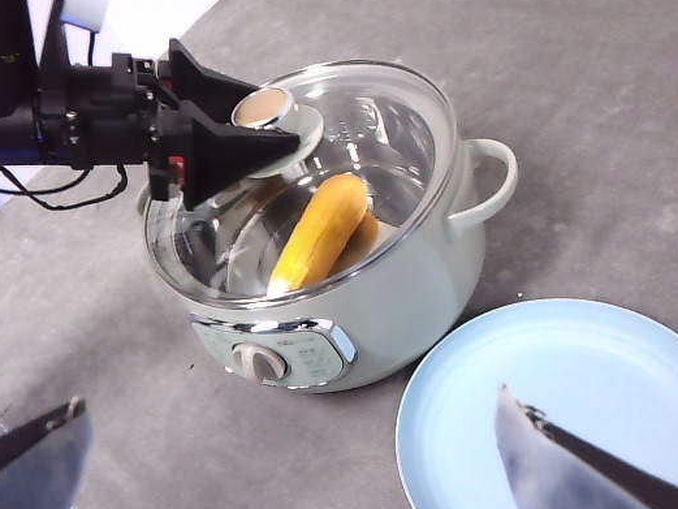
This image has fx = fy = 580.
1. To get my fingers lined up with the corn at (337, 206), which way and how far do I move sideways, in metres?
Right: 0.032 m
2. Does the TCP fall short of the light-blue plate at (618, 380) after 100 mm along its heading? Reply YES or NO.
YES
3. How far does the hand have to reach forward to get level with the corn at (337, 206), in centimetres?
33.7 cm
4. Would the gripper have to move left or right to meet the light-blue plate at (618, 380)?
Right
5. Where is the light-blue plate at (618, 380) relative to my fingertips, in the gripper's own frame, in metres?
Right: 0.210 m, down: 0.115 m, forward: 0.225 m
